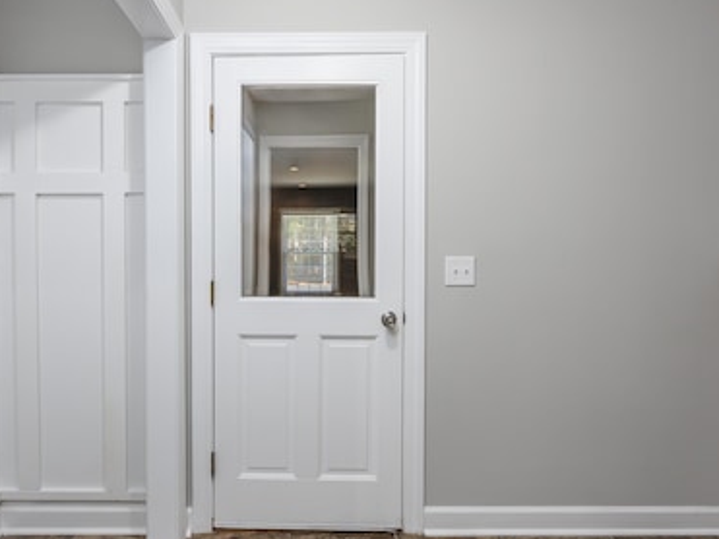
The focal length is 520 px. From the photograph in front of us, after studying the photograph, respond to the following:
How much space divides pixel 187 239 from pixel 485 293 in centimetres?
131

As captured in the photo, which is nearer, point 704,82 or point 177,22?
point 177,22

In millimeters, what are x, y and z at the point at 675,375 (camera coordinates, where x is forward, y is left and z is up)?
(2445, -1339, -454)

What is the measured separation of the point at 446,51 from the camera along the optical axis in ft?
7.54

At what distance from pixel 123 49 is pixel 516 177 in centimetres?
180

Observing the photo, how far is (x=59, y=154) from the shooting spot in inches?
83.3

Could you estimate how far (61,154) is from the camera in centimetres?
212

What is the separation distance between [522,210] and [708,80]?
96 cm

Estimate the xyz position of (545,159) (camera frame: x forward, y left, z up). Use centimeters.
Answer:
(236, -78, 47)

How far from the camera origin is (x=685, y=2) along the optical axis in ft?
7.88

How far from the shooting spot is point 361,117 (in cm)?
230

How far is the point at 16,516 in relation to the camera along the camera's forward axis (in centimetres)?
213

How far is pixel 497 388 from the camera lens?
2363 mm

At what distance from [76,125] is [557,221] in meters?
2.12

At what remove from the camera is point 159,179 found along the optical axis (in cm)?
204

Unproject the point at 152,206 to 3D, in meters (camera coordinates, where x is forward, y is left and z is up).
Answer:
(2.04, 0.85, 0.26)

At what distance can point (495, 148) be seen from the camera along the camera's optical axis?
2.34 metres

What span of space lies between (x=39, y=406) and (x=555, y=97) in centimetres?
261

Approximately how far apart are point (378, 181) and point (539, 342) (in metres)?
0.98
